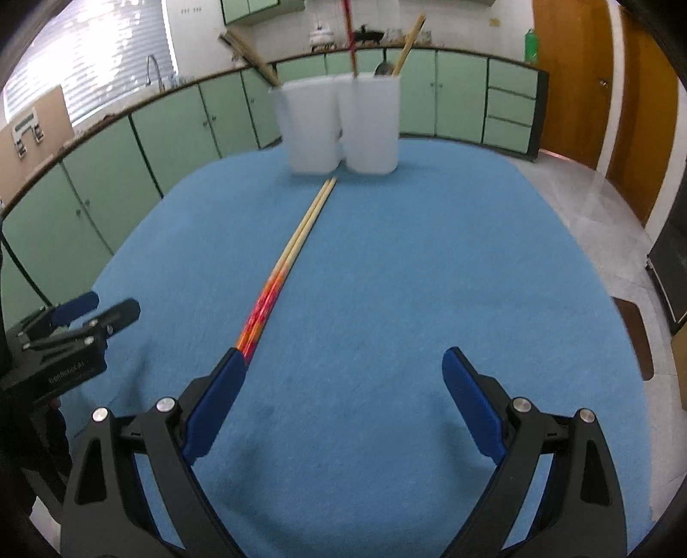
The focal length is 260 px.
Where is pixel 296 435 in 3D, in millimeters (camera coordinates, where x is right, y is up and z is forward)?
(-26, -81, 119)

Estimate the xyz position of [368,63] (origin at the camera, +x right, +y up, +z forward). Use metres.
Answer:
(0.168, 1.572, 1.423)

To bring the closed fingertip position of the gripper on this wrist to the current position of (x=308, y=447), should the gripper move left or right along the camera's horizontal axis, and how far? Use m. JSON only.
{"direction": "left", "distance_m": 0.020}

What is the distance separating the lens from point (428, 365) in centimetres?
13.8

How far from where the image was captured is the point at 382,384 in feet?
0.44

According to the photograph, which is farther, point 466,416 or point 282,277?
point 282,277

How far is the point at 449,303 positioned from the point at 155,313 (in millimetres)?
235

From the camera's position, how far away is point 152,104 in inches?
33.81

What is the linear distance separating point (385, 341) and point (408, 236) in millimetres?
100

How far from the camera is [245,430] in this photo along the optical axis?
4.76 inches

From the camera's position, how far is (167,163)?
1.11m

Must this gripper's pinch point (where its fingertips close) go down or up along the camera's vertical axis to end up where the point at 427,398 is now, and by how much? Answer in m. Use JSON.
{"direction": "down", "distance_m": 0.026}

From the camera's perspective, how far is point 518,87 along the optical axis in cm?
112.2

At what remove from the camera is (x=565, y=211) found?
1058 millimetres

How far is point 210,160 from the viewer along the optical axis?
1.38 metres

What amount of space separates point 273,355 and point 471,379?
4.51 inches

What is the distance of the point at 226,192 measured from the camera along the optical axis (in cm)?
32.0

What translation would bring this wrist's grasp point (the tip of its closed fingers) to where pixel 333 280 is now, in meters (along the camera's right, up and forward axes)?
(-0.009, 0.036, 0.060)

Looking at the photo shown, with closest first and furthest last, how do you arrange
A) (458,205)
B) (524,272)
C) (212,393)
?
(212,393)
(524,272)
(458,205)

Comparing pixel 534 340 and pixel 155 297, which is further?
pixel 155 297

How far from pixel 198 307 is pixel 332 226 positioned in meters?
0.14

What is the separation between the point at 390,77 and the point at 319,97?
3.18 inches

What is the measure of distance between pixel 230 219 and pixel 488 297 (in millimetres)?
262

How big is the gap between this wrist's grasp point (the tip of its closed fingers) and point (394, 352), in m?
0.03

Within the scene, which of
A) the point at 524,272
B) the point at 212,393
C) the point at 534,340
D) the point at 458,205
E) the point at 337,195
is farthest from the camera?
the point at 337,195

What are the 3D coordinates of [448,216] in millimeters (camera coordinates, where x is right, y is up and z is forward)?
(97, 60, 230)
